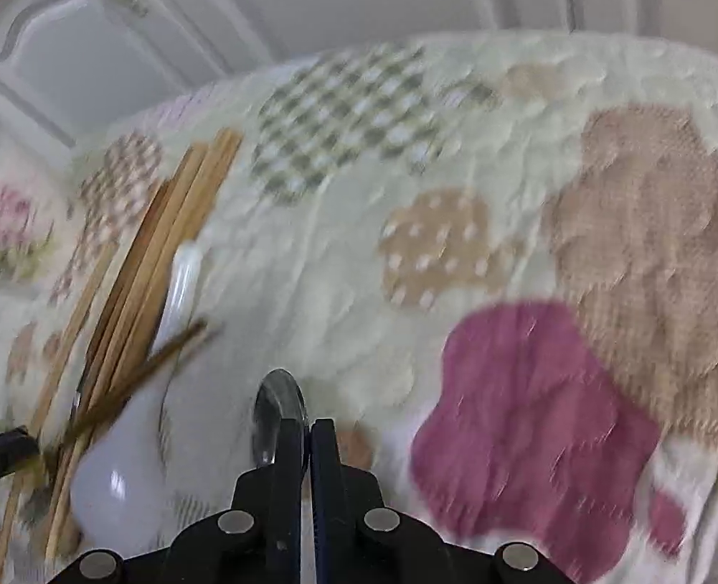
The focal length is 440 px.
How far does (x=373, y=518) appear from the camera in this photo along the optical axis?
0.08m

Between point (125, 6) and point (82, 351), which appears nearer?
point (82, 351)

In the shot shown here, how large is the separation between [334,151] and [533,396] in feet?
0.44

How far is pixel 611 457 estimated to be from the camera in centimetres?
10.3

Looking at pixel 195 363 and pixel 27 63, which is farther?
pixel 27 63

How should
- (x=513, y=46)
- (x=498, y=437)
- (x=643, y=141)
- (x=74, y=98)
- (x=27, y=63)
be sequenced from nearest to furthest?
1. (x=498, y=437)
2. (x=643, y=141)
3. (x=513, y=46)
4. (x=27, y=63)
5. (x=74, y=98)

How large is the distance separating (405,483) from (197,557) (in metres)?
0.07

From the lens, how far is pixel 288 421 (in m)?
0.12

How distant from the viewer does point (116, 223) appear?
0.814 feet

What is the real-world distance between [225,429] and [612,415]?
132 millimetres

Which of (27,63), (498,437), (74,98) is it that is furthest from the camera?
(74,98)

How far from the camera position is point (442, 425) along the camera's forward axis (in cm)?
12.6

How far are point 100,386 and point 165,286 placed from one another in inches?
2.25

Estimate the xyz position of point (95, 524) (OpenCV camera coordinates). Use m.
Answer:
(-0.111, 0.100, 0.146)

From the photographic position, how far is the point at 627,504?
0.09m

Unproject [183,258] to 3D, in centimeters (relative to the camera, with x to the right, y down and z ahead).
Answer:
(-7.9, -1.6, 18.8)

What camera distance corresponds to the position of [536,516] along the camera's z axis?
10.4 cm

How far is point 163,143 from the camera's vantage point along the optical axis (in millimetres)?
267

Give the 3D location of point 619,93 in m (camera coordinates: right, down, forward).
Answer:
(0.114, -0.085, 0.152)

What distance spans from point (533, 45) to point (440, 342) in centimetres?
15.3

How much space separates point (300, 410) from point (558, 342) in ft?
0.28

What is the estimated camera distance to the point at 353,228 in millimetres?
172

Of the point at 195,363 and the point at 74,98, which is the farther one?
the point at 74,98
